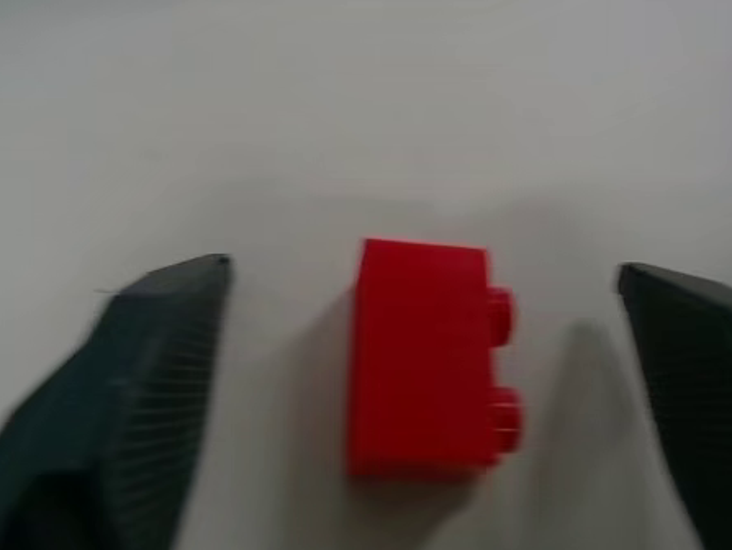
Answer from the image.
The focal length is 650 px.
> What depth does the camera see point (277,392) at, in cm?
9.8 centimeters
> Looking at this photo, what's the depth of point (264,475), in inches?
3.6 inches
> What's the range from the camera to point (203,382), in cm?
8.5 centimeters
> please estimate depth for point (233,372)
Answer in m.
0.098 meters
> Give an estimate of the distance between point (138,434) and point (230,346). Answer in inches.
1.4 inches
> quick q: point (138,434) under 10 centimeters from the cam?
Yes
